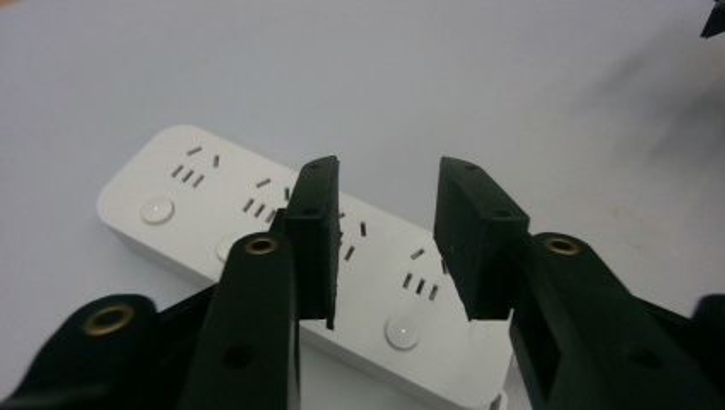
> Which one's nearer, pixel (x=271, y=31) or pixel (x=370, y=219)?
pixel (x=370, y=219)
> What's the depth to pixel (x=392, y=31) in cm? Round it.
31
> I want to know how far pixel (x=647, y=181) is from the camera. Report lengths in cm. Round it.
25
